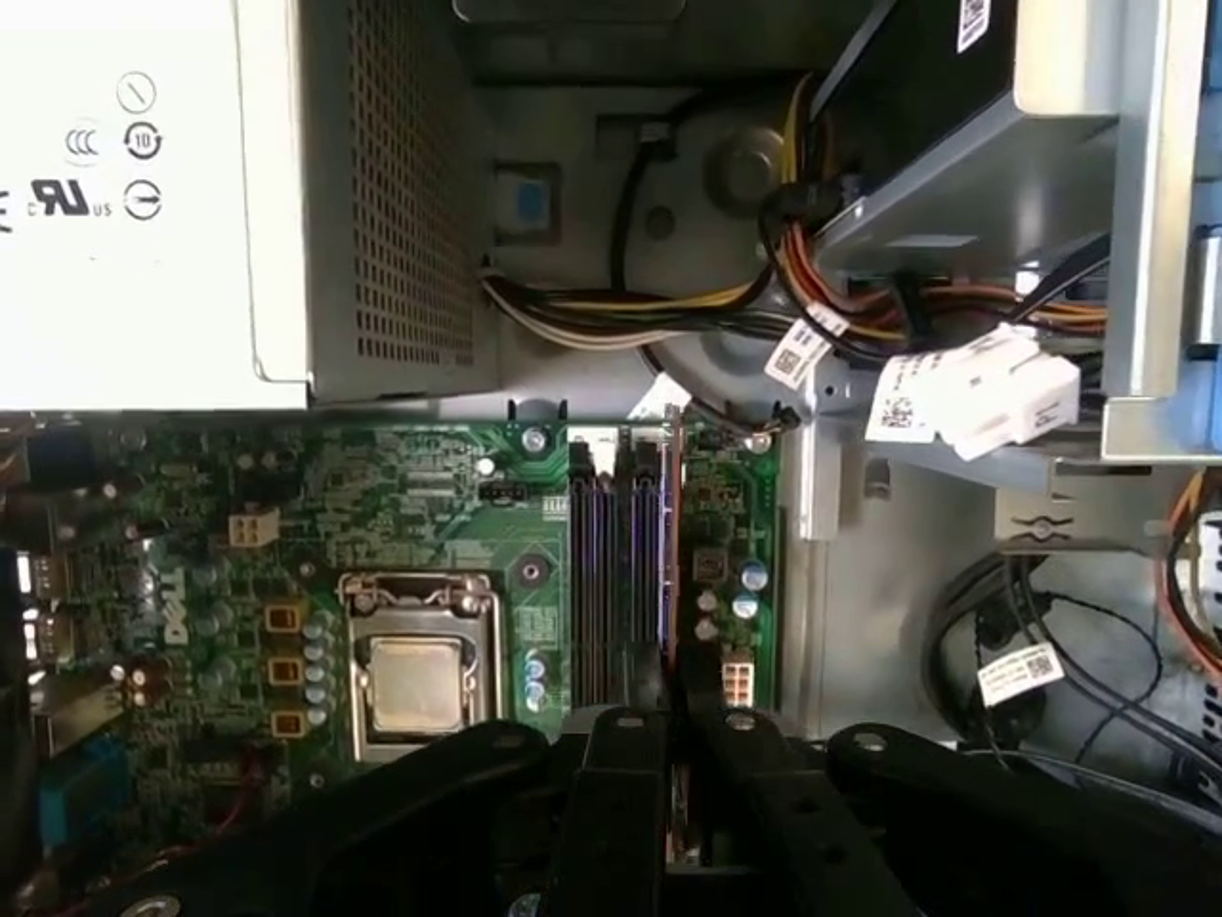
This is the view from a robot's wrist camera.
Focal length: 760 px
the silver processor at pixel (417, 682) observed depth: 25cm
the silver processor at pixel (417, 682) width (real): 3cm
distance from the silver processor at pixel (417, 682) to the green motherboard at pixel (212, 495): 9cm
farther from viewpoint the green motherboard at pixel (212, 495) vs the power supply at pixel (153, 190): the green motherboard
